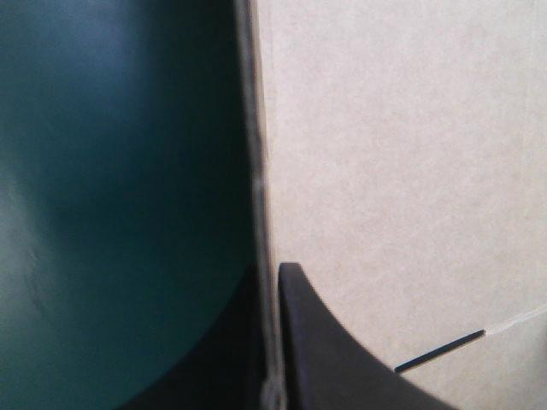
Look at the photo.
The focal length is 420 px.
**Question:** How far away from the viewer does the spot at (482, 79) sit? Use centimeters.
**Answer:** 19.0 cm

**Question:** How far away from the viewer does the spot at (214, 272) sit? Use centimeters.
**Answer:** 17.1 cm

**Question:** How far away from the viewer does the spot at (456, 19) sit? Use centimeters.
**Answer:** 17.9 cm

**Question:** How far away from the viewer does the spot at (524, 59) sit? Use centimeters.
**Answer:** 19.5 cm

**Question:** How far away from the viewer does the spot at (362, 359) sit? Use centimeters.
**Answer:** 7.2 cm

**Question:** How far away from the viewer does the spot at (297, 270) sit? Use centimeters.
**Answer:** 11.1 cm

